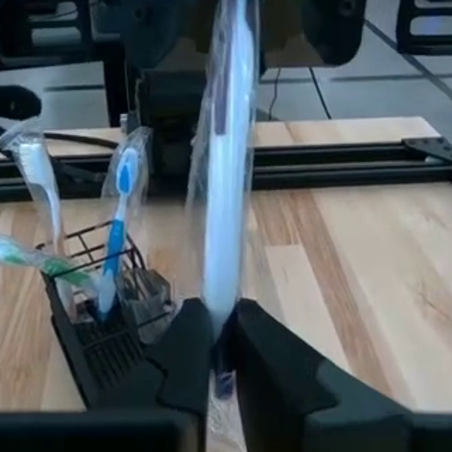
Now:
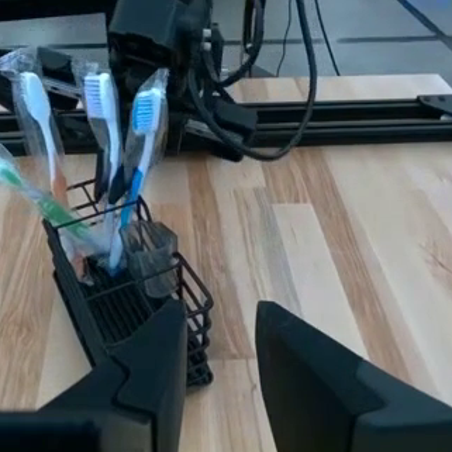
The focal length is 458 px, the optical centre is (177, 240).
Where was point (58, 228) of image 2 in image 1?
[55, 277]
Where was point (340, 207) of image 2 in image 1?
[330, 248]
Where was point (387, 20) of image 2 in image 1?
[376, 60]
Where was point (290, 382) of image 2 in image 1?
on the gripper
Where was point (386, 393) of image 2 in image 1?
on the gripper
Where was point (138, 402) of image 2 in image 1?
on the gripper
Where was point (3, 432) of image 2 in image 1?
on the gripper
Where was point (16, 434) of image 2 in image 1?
on the gripper
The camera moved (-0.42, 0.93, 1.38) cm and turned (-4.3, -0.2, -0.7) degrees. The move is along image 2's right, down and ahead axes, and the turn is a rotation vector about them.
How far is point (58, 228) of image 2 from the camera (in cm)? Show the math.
In image 1: (55, 277)
Lens distortion: small
Without the rotation = (55, 277) rotated by (4.3, 0.2, 0.7) degrees = (57, 241)
Disparity in y = 241 − 228 = 13 px
Pixels from centre = 241 − 240 = 1 px
Depth = (focal length × move down − pixels from centre × move ahead) / disparity = (458 × 0.93 − 1 × 1.38) / 13 = (425.94 − 1.38) / 13 = 424.56 / 13 = 32.7 cm
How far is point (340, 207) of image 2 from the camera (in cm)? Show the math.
In image 1: (330, 248)
Lens distortion: small
Without the rotation = (330, 248) rotated by (4.3, 0.2, 0.7) degrees = (332, 215)
Disparity in x = 332 − 340 = -8 px, too small to triangulate
Estimated depth ≈ 49.5 cm
